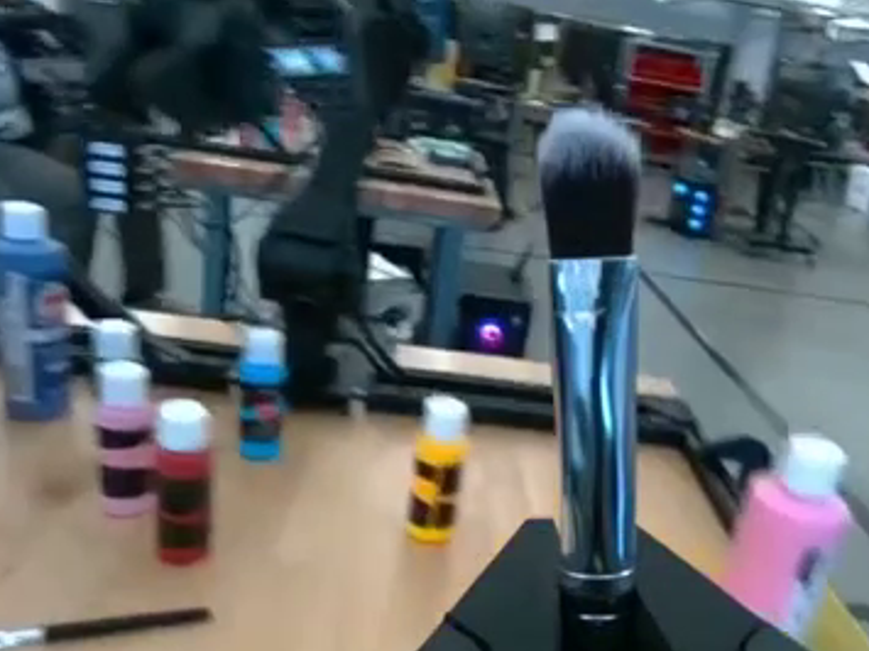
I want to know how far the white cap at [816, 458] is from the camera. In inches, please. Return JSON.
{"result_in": 15.0}

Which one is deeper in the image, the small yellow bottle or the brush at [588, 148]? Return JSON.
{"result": "small yellow bottle"}

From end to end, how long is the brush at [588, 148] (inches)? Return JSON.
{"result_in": 2.0}

